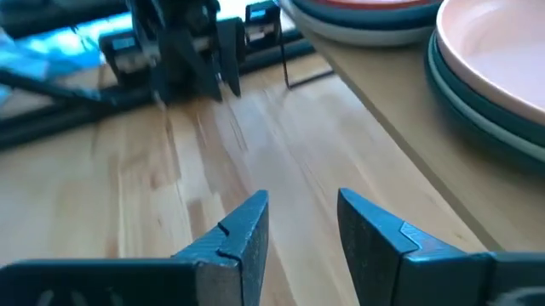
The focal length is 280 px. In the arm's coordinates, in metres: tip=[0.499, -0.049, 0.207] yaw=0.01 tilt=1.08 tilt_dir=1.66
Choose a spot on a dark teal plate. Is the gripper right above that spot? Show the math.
Dark teal plate: pixel (477, 106)
Where the gripper would land: below the picture
Gap right in the picture ≈ 0.100 m
Gap up in the picture ≈ 0.064 m
Picture right, in the arm's axes = (cos(yaw), sin(yaw)) = (cos(0.01), sin(0.01)) = (1.000, 0.010)
Picture up, in the arm's axes = (-sin(yaw), cos(yaw)) = (-0.010, 1.000)
Move = gap right × picture right + gap up × picture up = 0.100 × (1.000, 0.010) + 0.064 × (-0.010, 1.000) = (0.099, 0.065) m
New position = tip + move = (0.499, -0.049) + (0.099, 0.065) = (0.598, 0.016) m
Length of the move = √(0.099² + 0.065²) = 0.118 m
Lined up (within 0.02 m)? 0.118 ≥ 0.02, so no
